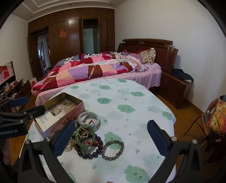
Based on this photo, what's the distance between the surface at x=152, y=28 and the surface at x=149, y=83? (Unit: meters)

~1.439 meters

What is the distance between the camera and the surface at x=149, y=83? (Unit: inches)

~49.7 inches

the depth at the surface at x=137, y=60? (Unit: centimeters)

~128.8 centimeters

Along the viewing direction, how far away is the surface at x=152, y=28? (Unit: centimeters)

~137.8 centimeters

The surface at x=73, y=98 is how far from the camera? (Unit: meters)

~0.353 meters

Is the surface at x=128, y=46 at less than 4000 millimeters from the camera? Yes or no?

Yes

